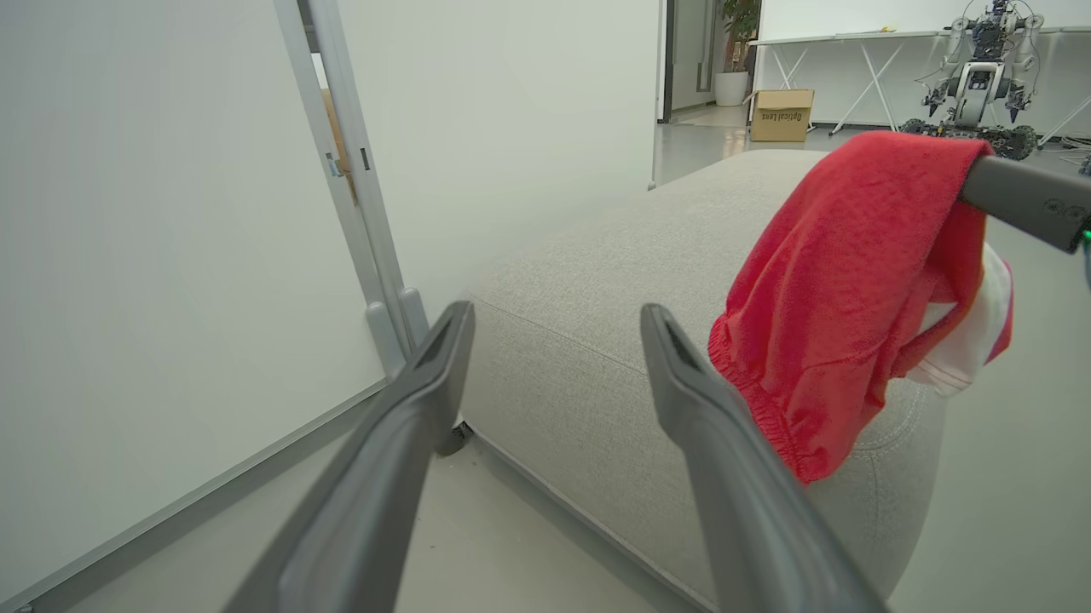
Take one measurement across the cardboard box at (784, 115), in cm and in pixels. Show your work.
Physical size ≈ 39.1 cm
Edge pixels: (753, 115), (810, 115)
Apparent size = 810 − 753 = 57 px
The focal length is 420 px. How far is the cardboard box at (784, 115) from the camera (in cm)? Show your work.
Depth = focal length × physical size / apparent size = 420 × 39.1 / 57 = 288.1 cm
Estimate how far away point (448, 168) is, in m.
0.803
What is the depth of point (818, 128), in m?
3.444
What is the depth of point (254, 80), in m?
0.542
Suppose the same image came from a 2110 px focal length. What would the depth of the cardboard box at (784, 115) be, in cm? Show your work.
Depth = focal length × physical size / apparent size = 2110 × 39.1 / 57 = 1447.4 cm
